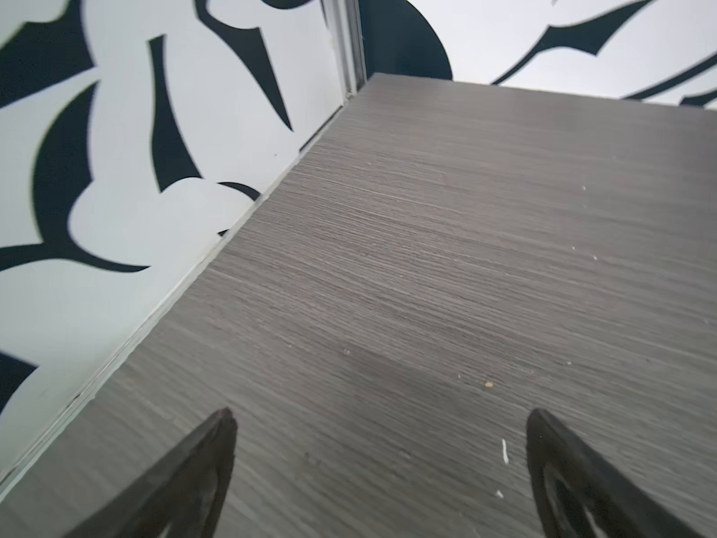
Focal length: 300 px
Q: distance camera the spot at [118, 315]
A: Approximately 281 millimeters
Q: closer one? the spot at [455, 40] / the spot at [275, 347]
A: The spot at [275, 347]
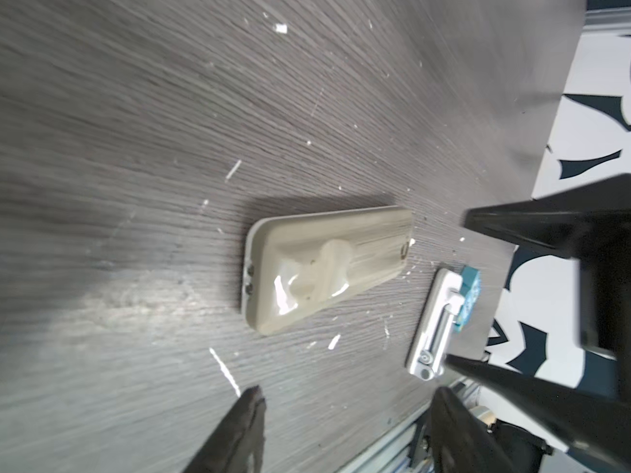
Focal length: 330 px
Q: distance camera the spot at [124, 410]
A: Approximately 133 millimeters
Q: closer one? the spot at [626, 210] / the spot at [9, 396]
A: The spot at [9, 396]
